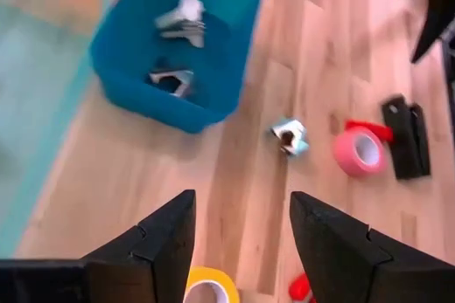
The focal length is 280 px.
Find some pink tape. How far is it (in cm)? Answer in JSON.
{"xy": [358, 151], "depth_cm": 36.4}
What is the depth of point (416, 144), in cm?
38.8
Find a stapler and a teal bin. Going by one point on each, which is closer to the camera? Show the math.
Stapler: pixel (403, 137), depth ≈ 39.6 cm
Teal bin: pixel (170, 65), depth ≈ 31.4 cm
Depths: 31.4 < 39.6
Closer: teal bin
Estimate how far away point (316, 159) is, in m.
0.355
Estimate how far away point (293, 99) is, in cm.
37.0
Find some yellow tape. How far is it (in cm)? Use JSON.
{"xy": [210, 292], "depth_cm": 26.1}
